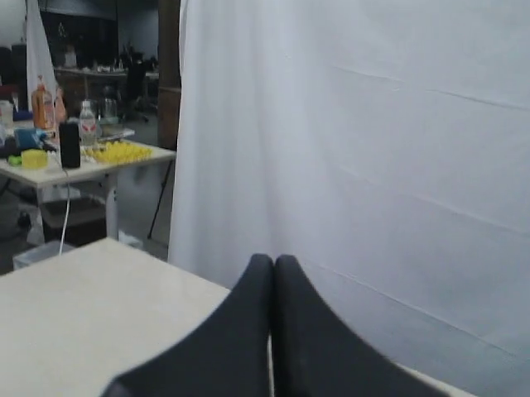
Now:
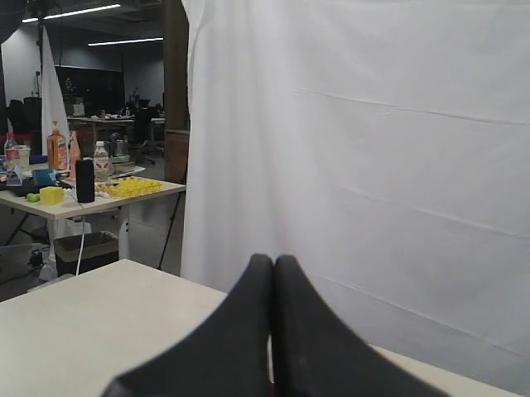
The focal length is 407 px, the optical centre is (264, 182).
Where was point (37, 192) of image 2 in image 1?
[19, 155]
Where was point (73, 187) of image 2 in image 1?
[57, 150]
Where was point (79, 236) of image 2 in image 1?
[66, 202]
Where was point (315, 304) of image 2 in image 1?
on the gripper
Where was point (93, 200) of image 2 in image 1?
[78, 166]
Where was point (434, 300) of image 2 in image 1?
[431, 295]
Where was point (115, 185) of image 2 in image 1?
[102, 150]
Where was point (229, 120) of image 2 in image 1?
[226, 92]
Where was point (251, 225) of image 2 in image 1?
[244, 205]
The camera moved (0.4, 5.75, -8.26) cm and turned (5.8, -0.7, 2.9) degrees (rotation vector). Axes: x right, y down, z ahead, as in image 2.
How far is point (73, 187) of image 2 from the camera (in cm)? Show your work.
In image 1: (57, 150)
Lens distortion: small
Without the rotation = (57, 150) rotated by (-5.8, 0.7, -2.9) degrees = (63, 202)
Parallax in y = 202 - 187 = 15 px
Pixels from centre = 202 - 182 = 20 px
Depth = (focal length * move down - pixels from centre * move ahead) / parallax = (407 * 5.75 - 20 * (-8.26)) / 15 = (2340.25 - (-165.2)) / 15 = 2505.45 / 15 = 167.0 cm
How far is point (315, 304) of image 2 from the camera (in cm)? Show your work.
In image 1: it moves with the camera, so can't triangulate
Depth ≈ 8.8 cm
